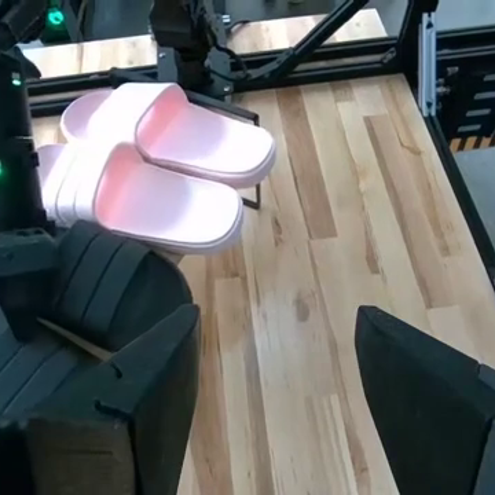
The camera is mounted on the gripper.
Query: Can you tell if the black slides at (101, 275) is to the right of your hand?
Result: no
Query: Which way should the gripper move sideways to line up with the shelf board at (72, 337), left or right?
Result: left
Query: Is the gripper's fingertip position short of the black slides at (101, 275) after moving 40 cm forward?
Result: no
